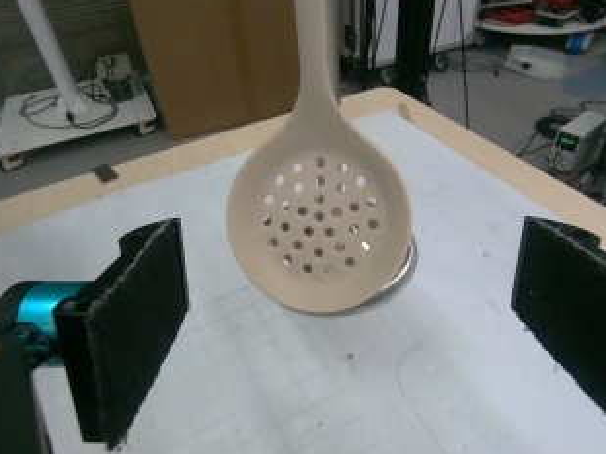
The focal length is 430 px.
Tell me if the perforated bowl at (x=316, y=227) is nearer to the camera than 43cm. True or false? True.
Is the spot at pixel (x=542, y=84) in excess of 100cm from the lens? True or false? True.
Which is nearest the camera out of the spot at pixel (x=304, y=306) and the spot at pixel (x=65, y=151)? The spot at pixel (x=304, y=306).
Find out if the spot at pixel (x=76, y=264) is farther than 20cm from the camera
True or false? True.
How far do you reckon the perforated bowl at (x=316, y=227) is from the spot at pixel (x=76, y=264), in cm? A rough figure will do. 27cm.
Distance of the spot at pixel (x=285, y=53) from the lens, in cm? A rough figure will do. 182cm.
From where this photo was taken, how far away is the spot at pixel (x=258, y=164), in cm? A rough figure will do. 24cm.
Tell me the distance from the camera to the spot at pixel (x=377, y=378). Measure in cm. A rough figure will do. 28cm.
